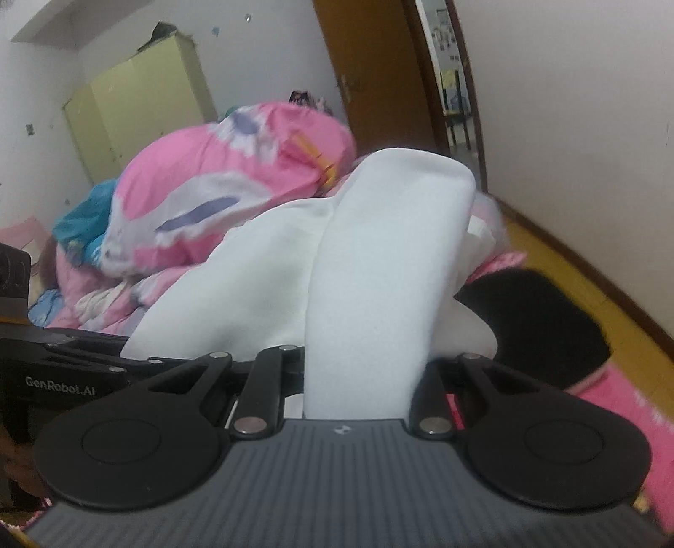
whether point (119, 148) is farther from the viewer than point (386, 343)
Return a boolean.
true
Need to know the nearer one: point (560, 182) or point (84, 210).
The closer one is point (84, 210).
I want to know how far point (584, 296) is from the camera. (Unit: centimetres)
Depth: 99.4 centimetres.
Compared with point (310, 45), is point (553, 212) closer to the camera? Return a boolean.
true
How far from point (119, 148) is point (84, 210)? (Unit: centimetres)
~136.2 centimetres
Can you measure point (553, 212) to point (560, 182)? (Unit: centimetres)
About 16.2 centimetres apart.
